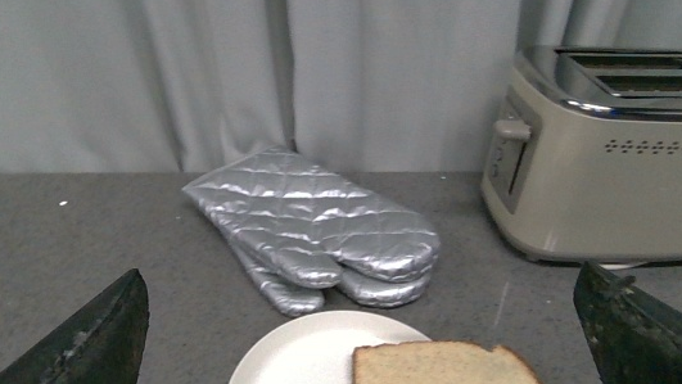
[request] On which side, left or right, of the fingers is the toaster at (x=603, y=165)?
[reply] right
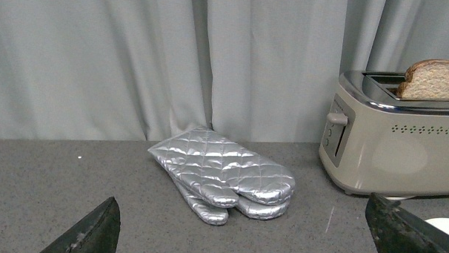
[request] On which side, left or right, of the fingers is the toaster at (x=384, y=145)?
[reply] right
